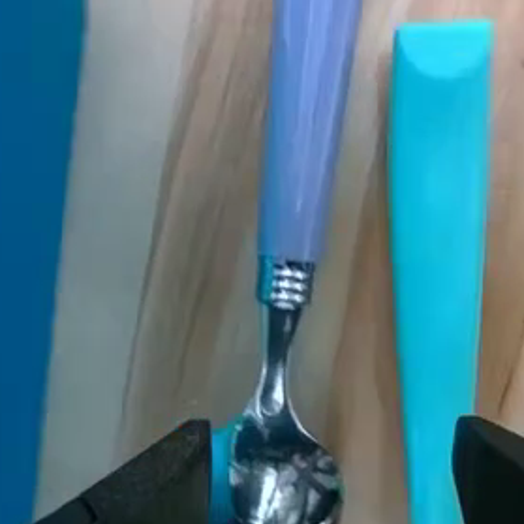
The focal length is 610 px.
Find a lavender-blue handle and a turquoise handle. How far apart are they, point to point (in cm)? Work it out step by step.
Lavender-blue handle: pixel (316, 21), depth ~ 11.5 cm
Turquoise handle: pixel (442, 49), depth ~ 11.1 cm
Offset across the image ~ 2.4 cm
Depth offset = 11.5 - 11.1 = 0.4 cm
Distance = sqrt(offset across the image**2 + depth offset**2) = sqrt(2.4**2 + 0.4**2) = 2.4 cm
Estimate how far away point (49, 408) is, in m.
0.14
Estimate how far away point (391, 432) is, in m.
0.14
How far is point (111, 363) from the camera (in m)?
0.14
